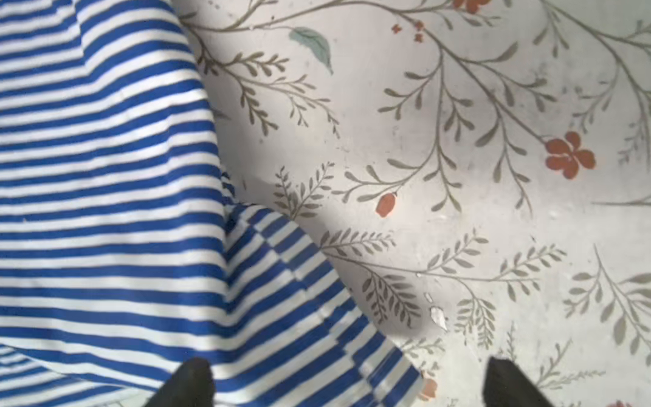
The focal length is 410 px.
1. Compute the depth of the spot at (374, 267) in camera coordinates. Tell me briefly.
Roughly 19.4 centimetres from the viewpoint.
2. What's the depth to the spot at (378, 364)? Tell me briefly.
Approximately 17.4 centimetres.
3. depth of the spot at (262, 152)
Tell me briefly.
That's 20.0 centimetres.
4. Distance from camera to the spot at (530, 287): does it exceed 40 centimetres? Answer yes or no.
no
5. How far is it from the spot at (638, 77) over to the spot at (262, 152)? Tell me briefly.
Close to 16.5 centimetres.
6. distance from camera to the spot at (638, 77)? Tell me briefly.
The depth is 15.2 centimetres.
